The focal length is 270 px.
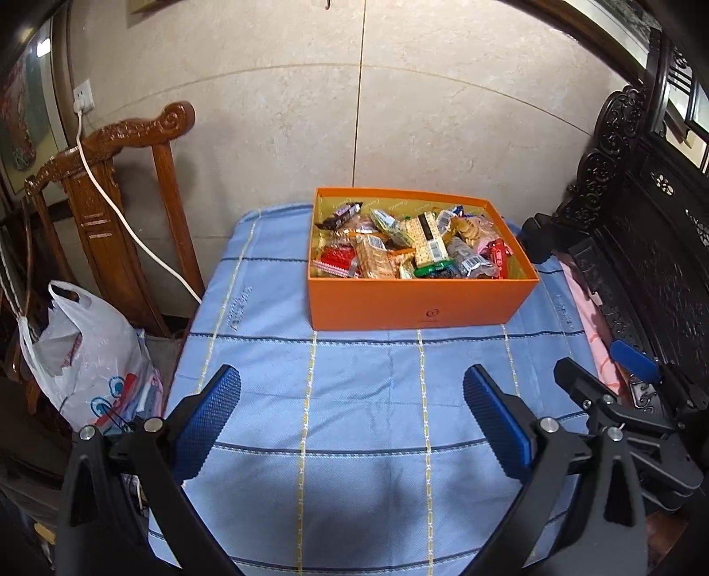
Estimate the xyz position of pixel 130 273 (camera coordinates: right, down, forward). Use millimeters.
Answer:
(-538, -44, 502)

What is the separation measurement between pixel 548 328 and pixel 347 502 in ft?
1.504

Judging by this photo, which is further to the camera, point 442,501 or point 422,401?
point 422,401

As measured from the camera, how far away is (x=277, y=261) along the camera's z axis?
1.633 feet

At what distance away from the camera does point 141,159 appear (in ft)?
1.488

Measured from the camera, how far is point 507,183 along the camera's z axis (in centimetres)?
48.7

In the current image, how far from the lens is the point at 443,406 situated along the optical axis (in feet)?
1.118

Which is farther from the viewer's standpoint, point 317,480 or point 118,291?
point 118,291

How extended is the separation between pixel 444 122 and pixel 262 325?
477 mm

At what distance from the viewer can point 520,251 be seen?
36.5cm

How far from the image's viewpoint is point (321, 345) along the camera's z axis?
0.396 m

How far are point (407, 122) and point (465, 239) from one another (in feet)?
0.774

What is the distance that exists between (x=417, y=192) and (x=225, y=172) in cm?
40.3

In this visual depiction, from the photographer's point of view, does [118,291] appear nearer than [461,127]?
No

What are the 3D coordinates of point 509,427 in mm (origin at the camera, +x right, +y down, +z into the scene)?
(51, 44, 69)

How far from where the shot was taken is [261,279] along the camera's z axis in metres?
0.470

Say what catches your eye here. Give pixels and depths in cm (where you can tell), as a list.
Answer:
- orange box (416, 305): 36.7 cm
- white plastic bag (84, 354)
- blue checked cloth (354, 398): 34.8 cm
- tiled wall (354, 110): 40.8 cm
- carved wooden chair (92, 214)
- white cable (133, 230)

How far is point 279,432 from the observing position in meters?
0.314
